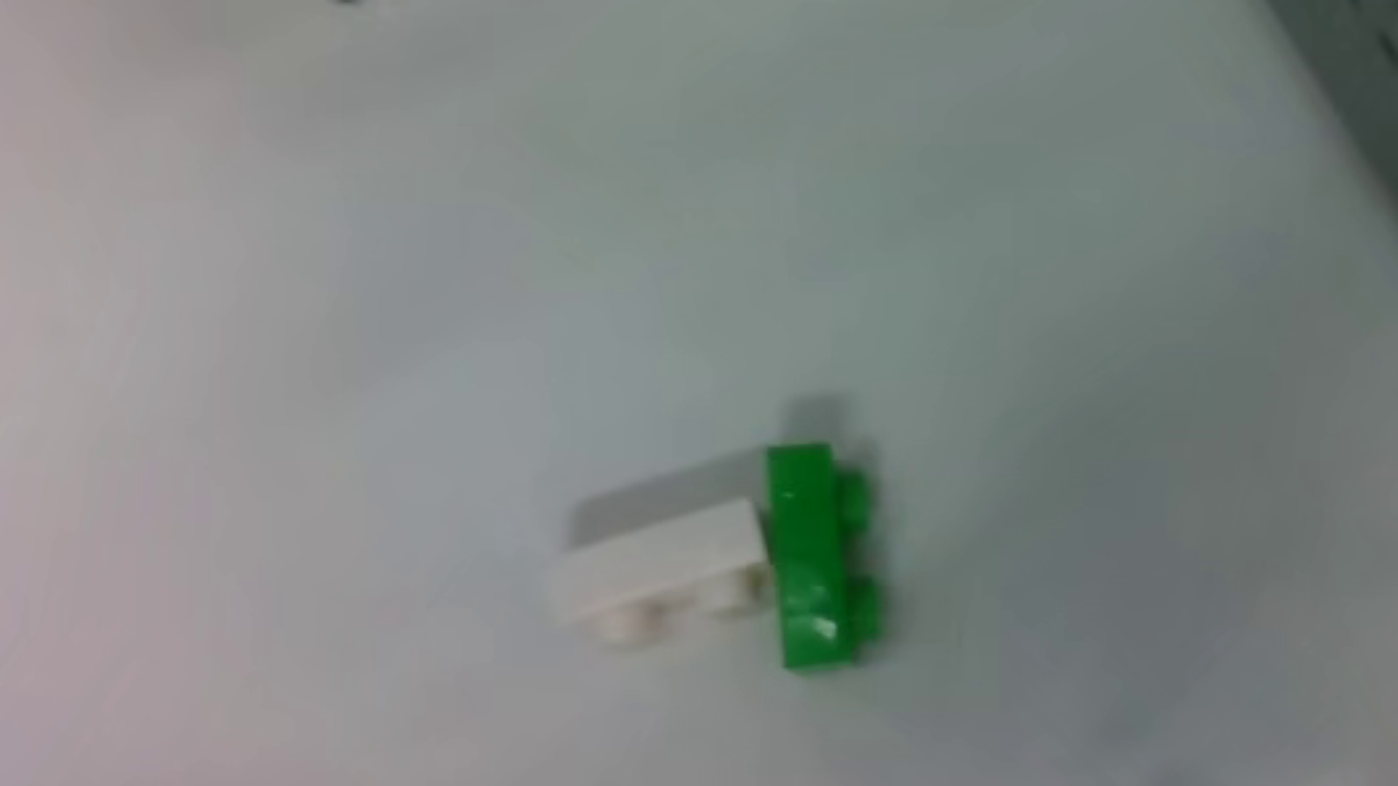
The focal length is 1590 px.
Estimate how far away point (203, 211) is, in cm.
26.3
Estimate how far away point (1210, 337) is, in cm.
24.2
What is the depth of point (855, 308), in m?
0.248
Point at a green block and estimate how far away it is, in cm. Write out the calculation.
Pixel: (821, 506)
Edge pixels: (813, 446), (835, 663)
Size in the image = √((835 - 813)² + (663 - 446)²) = 218 px
Actual size ≈ 3.0 cm
Distance = focal length · actual size / size in the image = 1590 · 3.0 / 218 = 21.9 cm
